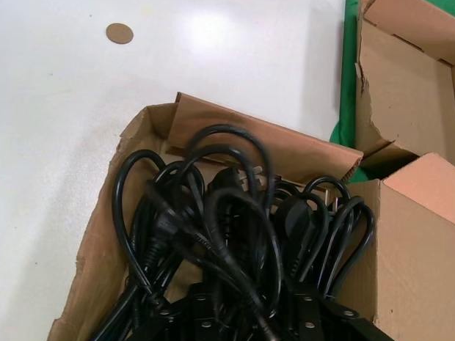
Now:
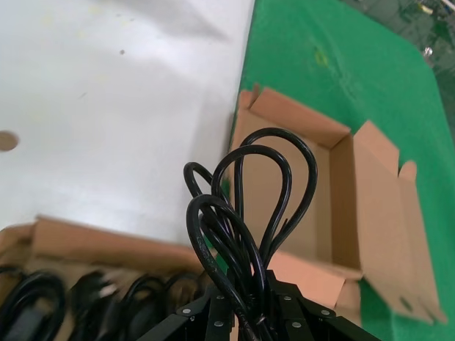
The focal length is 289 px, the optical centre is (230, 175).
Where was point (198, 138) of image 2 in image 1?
[310, 45]
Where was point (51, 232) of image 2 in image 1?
[192, 115]
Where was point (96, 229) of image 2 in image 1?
[240, 113]
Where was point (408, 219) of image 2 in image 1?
out of view
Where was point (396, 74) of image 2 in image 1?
out of view
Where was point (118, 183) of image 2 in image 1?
[235, 85]
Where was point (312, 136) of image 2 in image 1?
[430, 49]
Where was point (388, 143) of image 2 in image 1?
out of view
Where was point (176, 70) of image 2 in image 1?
out of view
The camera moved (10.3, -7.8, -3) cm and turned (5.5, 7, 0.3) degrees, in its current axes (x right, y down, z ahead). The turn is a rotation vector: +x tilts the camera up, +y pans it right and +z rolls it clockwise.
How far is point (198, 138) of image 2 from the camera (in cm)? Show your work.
In image 1: (310, 45)
Lens distortion: small
Corrected for the turn = (310, 45) rotated by (-5.5, -7, -0.3) degrees = (270, 80)
Disparity in x = 270 - 198 = 72 px
Pixels from centre = 270 - 230 = 40 px
Depth = (focal length * move right - pixels from centre * move ahead) / disparity = (289 * 10.3 - 40 * (-3)) / 72 = (2976.7 - (-120)) / 72 = 3096.7 / 72 = 43.0 cm
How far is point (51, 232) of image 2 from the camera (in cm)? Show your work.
In image 1: (192, 115)
Lens distortion: small
Corrected for the turn = (192, 115) rotated by (-5.5, -7, -0.3) degrees = (156, 143)
Disparity in x = 156 - 51 = 105 px
Pixels from centre = 156 - 230 = -74 px
Depth = (focal length * move right - pixels from centre * move ahead) / disparity = (289 * 10.3 - (-74) * (-3)) / 105 = (2976.7 - 222) / 105 = 2754.7 / 105 = 26.2 cm
